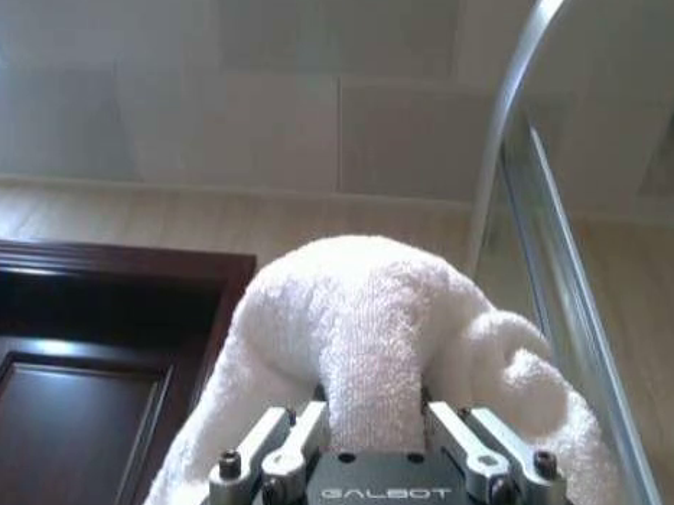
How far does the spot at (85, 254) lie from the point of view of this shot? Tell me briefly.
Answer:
The spot at (85, 254) sits 127.0 centimeters from the camera.
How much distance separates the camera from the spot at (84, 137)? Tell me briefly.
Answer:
The z-distance from the camera to the spot at (84, 137) is 147.5 centimeters.
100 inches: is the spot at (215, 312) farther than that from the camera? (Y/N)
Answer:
N.
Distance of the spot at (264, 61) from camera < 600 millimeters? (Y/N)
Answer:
N.
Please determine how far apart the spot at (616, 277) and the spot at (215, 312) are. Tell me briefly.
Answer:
The 3D distance between the spot at (616, 277) and the spot at (215, 312) comes to 104.2 centimeters.
